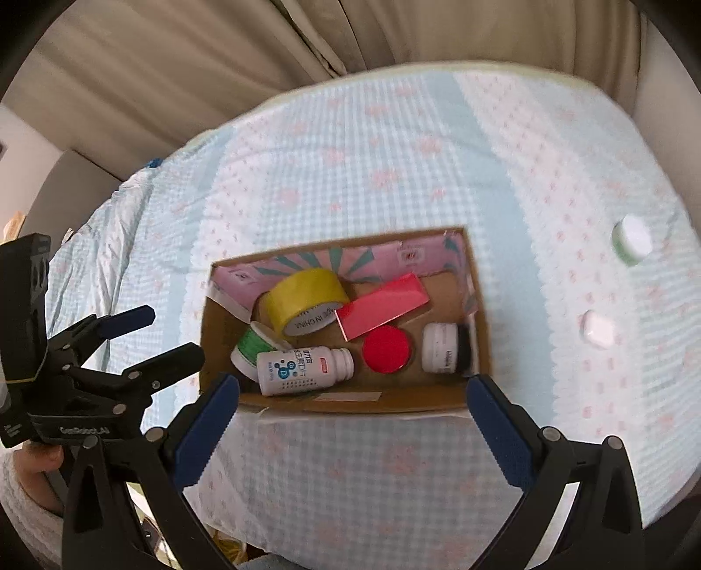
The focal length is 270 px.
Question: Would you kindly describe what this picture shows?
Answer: A black gripper with blue pads is held above an open cardboard box of small items, including a roll of tape and a white bottle, on a patterned cloth.

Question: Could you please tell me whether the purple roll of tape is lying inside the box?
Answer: It's inside, but it's yellow, not purple.

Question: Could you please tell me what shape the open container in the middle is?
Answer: The open container is rectangular.

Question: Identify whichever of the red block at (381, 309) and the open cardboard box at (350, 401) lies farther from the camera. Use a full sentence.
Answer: Of the red block at (381, 309) and the open cardboard box at (350, 401), the camera is farther from the red block.

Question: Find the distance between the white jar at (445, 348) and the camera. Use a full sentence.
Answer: From where the picture was taken, the white jar at (445, 348) is about 252 mm away.

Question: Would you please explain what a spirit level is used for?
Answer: A spirit level is used to check whether a surface is perfectly horizontal or vertical.

